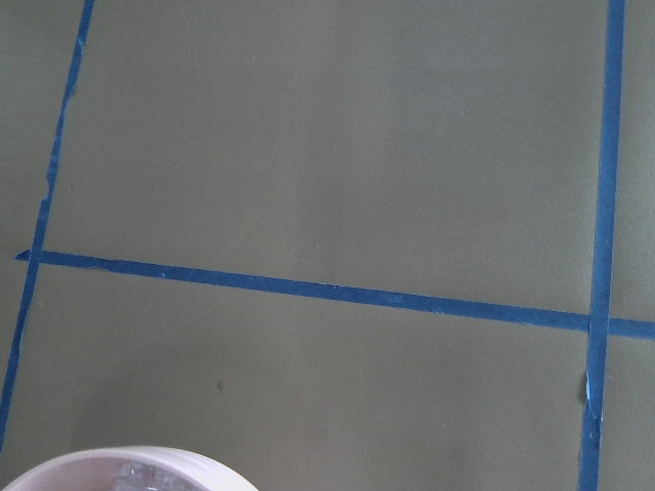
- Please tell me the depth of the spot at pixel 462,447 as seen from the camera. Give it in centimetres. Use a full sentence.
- The distance between the lens and the spot at pixel 462,447 is 28.8 cm.
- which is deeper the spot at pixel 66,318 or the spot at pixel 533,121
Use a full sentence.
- Between the spot at pixel 533,121 and the spot at pixel 66,318, the one that lies farther from the camera is the spot at pixel 66,318.
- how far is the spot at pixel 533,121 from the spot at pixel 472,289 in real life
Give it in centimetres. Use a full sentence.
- Going straight from the spot at pixel 472,289 to the spot at pixel 533,121 covers 11.7 cm.
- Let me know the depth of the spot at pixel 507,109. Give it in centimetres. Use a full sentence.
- Along the camera's viewing axis, the spot at pixel 507,109 is 31.2 cm out.
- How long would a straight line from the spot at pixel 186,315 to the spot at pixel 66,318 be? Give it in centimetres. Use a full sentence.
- A string stretched from the spot at pixel 186,315 to the spot at pixel 66,318 would measure 10.0 cm.
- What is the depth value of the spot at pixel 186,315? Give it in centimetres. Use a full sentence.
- The camera depth at the spot at pixel 186,315 is 33.8 cm.
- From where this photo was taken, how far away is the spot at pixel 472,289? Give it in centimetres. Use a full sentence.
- The spot at pixel 472,289 appears at a camera distance of 30.0 cm.
